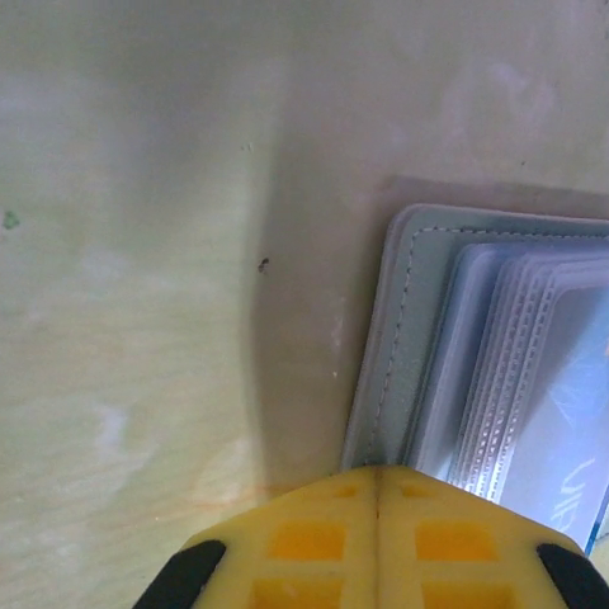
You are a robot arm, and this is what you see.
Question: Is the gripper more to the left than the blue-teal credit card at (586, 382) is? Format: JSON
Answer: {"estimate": true}

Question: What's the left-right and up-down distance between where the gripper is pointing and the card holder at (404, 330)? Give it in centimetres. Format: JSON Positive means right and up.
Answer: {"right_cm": 0.4, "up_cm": 2.7}

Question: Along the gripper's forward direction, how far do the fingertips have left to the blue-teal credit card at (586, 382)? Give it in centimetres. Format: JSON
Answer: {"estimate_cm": 1.7}

